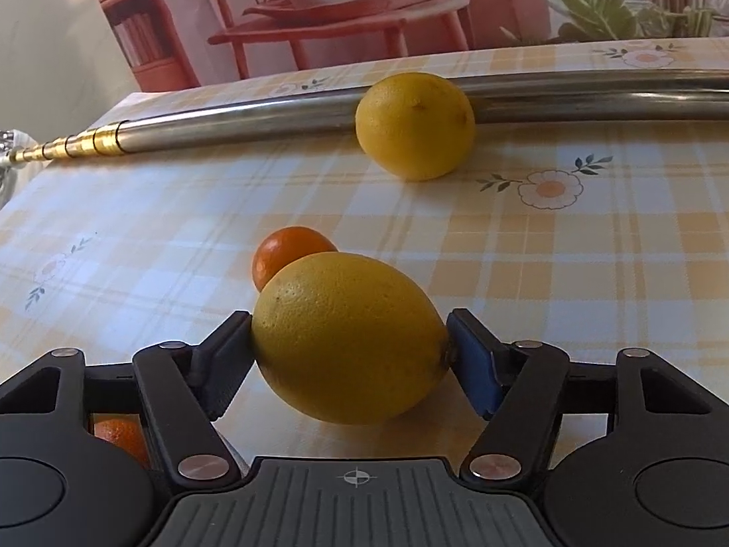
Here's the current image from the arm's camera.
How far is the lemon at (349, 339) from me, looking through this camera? About 118 millimetres
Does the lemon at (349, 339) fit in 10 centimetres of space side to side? Yes
